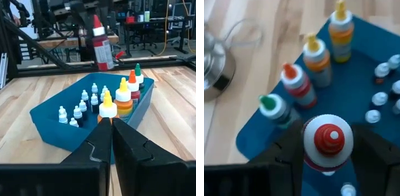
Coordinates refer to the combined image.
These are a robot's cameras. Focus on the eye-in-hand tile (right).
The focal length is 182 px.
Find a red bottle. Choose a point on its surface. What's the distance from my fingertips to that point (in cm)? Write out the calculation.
Where the fingertips would meet: at (329, 128), depth ≈ 11.0 cm
Red bottle: at (327, 145), depth ≈ 8.6 cm
Ahead = object depth - fingertip depth = 8.6 - 11.0 = -2.4 cm
Right of the fingertips ≈ -0.3 cm
Down from the fingertips ≈ 0.4 cm
Total distance = sqrt(ahead^2 + right^2 + down^2) = sqrt((-2.4)^2 + (-0.3)^2 + 0.4^2) = 2.5 cm
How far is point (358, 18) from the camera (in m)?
0.270
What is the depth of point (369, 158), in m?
0.077
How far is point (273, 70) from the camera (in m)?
0.345
